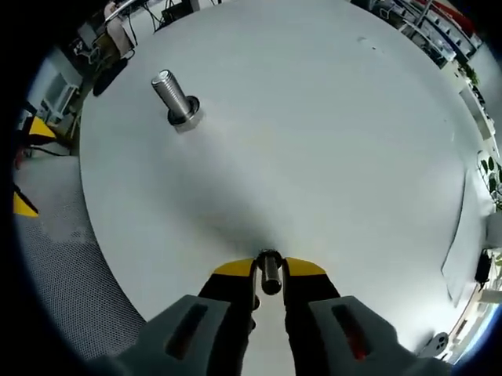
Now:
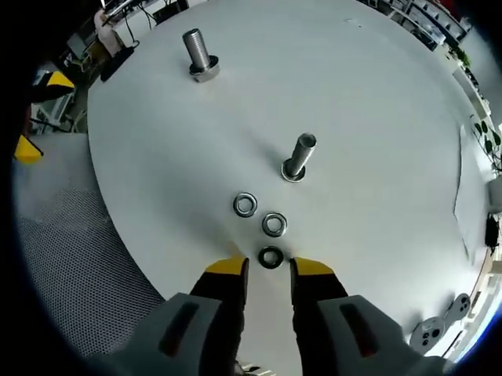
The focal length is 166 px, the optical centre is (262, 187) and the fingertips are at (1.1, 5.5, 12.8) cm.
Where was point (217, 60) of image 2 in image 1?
[198, 105]
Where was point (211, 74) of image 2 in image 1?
[192, 123]
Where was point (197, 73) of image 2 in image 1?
[175, 124]
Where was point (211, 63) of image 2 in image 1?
[191, 109]
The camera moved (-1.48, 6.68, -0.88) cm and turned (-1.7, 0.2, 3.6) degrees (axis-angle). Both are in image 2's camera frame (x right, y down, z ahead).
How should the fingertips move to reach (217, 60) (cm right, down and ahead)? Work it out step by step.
Same point in image 1: (198, 105)
Lens distortion: too large to triangulate
Estimated depth ≈ 14.3 cm
Right of the camera ≈ -5.1 cm
Down from the camera ≈ -14.4 cm
From the fingertips = (right, down, depth) - fingertips = (-5.1, -14.4, 14.3) - (1.1, 5.5, 12.8) = (-6.2, -19.9, 1.5) cm
Between the fingers? no
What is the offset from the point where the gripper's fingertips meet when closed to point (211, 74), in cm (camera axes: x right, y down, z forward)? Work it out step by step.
Same point in image 1: (192, 123)
Lens distortion: too large to triangulate
Estimated depth ≈ 15.0 cm
Right of the camera ≈ -5.8 cm
Down from the camera ≈ -12.9 cm
From the fingertips = (right, down, depth) - fingertips = (-5.8, -12.9, 15.0) - (1.1, 5.5, 12.8) = (-6.9, -18.4, 2.2) cm
Between the fingers? no
